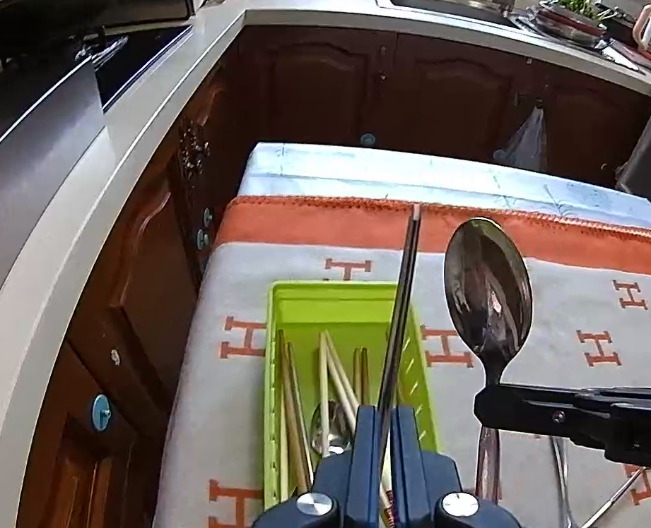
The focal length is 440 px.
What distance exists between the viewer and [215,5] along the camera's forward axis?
0.886 metres

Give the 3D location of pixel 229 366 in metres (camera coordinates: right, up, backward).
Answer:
(-0.082, -0.084, -0.351)

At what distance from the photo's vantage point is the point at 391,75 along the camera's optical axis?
3.159 feet

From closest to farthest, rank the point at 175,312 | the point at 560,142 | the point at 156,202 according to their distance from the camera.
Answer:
the point at 156,202, the point at 175,312, the point at 560,142

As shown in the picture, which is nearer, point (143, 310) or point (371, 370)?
point (371, 370)

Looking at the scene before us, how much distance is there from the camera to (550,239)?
0.493m

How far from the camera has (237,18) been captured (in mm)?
792

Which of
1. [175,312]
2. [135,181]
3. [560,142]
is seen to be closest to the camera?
[135,181]

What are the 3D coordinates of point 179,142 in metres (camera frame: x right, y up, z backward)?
(-0.221, 0.186, -0.613)

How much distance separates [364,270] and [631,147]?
110.4cm

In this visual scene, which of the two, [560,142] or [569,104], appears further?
[560,142]

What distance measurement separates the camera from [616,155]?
41.43 inches

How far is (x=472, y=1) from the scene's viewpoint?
123.5cm

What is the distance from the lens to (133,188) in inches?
17.91

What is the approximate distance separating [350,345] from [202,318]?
13.9 centimetres

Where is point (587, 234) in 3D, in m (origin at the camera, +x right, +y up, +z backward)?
(0.351, 0.048, -0.510)

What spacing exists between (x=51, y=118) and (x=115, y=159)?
0.279 feet

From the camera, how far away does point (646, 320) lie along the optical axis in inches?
16.22

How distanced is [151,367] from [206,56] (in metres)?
0.476

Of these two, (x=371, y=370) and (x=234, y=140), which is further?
(x=234, y=140)

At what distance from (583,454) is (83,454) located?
462 mm

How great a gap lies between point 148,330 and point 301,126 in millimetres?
706

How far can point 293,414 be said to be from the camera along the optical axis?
1.022 feet
